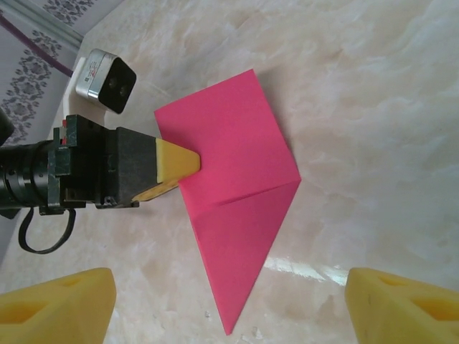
### Can you tell how far the point seen at (237,179) is from the camera in inches? Roughly is fine. Reply in plain English.
I'd say 9 in.

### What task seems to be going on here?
Folding a sheet of paper

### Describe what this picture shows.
A black robot gripper with yellow fingertips and a small camera mounted near it is at a folded piece of pinkish-red paper on a glossy, marbled cream surface, with two more yellow fingertips at the bottom edge of the view.

